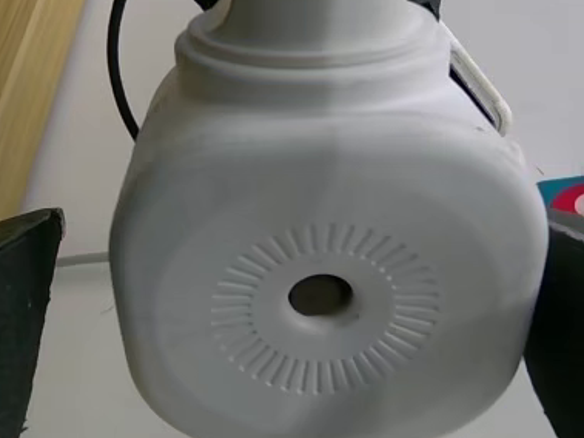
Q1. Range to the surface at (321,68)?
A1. 0.067 meters

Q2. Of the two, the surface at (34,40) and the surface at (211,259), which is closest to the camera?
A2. the surface at (211,259)

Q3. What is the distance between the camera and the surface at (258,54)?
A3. 0.067 meters

